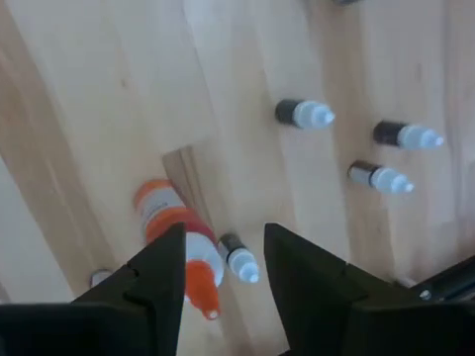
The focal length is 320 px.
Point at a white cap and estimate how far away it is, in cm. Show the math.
Position in the image: (314, 117)
Edge pixels: (293, 114), (333, 114)
Size in the image = 333 - 293 = 40 px
Physical size ≈ 2.5 cm
Distance from the camera = focal length * physical size / size in the image = 320 * 2.5 / 40 = 20.0 cm
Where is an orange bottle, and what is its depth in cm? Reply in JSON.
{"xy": [159, 206], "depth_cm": 17.4}
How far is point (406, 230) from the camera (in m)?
0.30
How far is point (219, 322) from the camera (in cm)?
26.8
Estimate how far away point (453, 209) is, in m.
0.31
